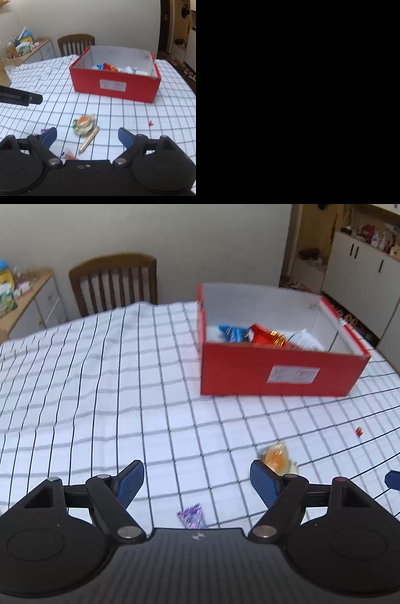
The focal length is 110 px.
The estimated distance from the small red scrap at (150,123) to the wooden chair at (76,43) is 1162 mm.
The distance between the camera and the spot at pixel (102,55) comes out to 488 mm.
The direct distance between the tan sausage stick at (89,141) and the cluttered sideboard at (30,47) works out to 980 mm.
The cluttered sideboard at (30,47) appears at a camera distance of 804 mm.
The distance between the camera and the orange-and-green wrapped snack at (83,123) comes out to 270 mm.
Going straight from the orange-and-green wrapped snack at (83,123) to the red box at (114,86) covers 147 mm.
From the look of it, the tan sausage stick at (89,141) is 262 mm from the camera.
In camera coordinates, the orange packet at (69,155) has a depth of 238 mm.
